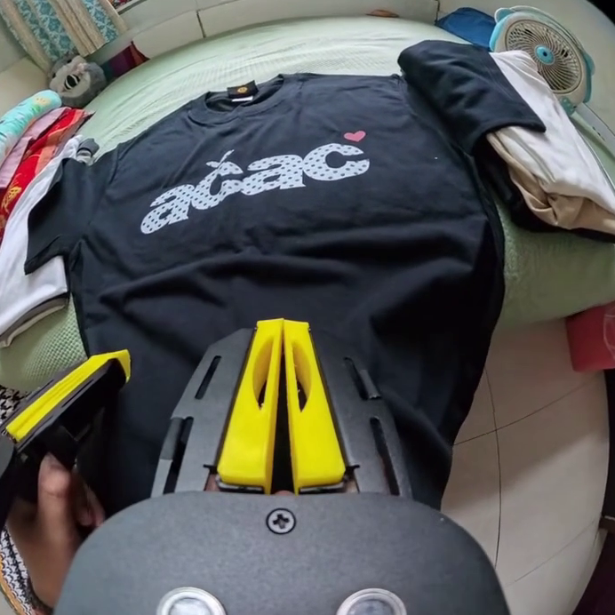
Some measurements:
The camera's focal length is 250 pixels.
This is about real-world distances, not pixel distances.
- Report the point-to-point distance between point (162, 286) and point (276, 307).
- Around 0.115 m, point to point.
- Where along the depth axis is point (476, 290), counting from the camera?
- 0.176 m from the camera.
- Point (163, 275) is how far from the camera?
- It's about 0.209 m away.
- What's the range from the camera to point (499, 230)?
- About 0.185 m.
- Are the camera and point (276, 307) more than 0.08 m apart? Return a boolean.
- true
- What's the depth to point (193, 284)?
- Looks like 0.201 m.
- How much distance separates the camera from point (162, 286)?
- It's roughly 0.206 m from the lens.
